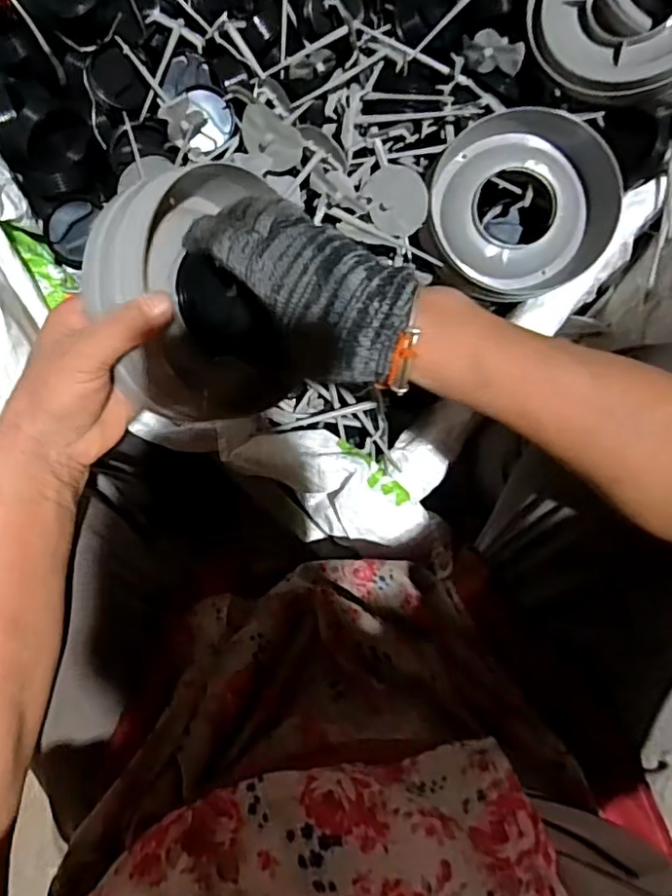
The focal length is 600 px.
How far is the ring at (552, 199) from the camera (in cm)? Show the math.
Opposite edges: (428, 205), (622, 205)
Real span ≈ 17.9 cm
Span in pixels = 622 - 428 = 194 px
Distance from the camera = focal length * real span / span in pixels = 600 * 17.9 / 194 = 55.4 cm
